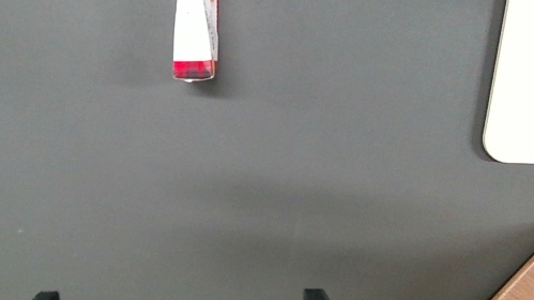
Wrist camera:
Query: Along the line the hand is pointing, how far ahead of the fingertips does the red cookie box near x=194, y=0 lie, in meters? Digits only.
Result: 0.273
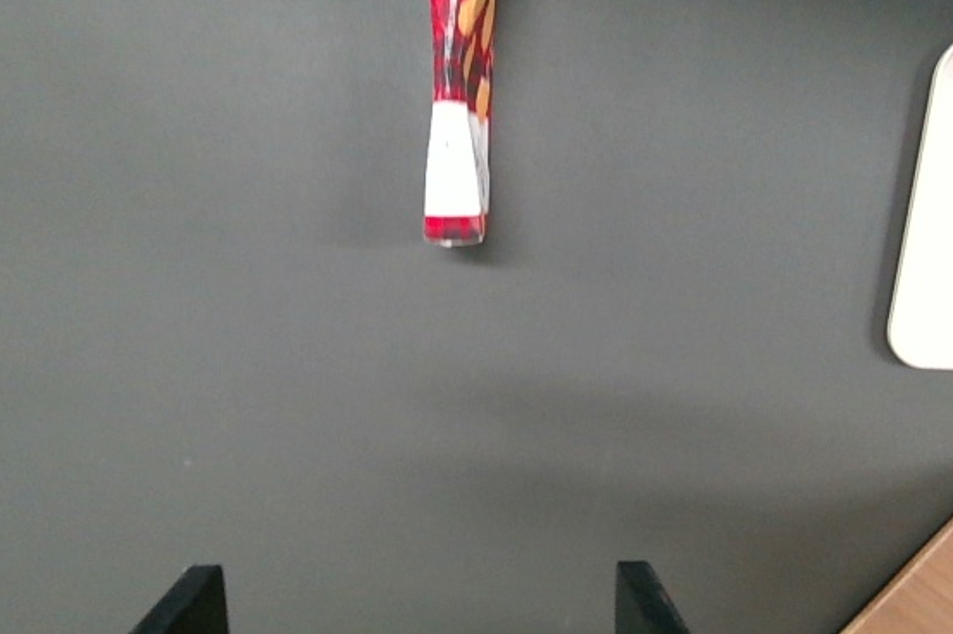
Query: Along the line the hand is pointing, how far ahead of the fingertips does the box near x=459, y=97 lie, in meters? Digits only.
Result: 0.307
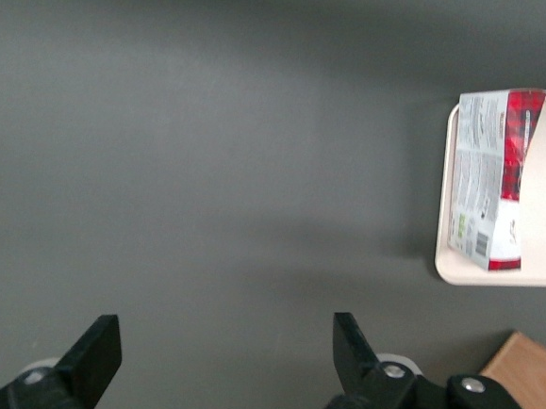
Query: Along the line the hand is pointing, how far ahead of the fingertips does the box near x=490, y=181 lie, in meters? Digits only.
Result: 0.281
